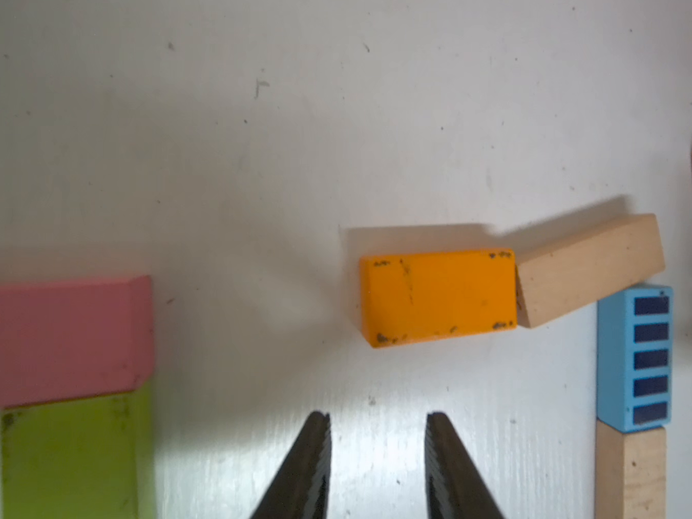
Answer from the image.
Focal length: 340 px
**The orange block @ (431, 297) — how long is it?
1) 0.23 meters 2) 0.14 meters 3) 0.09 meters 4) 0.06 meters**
4

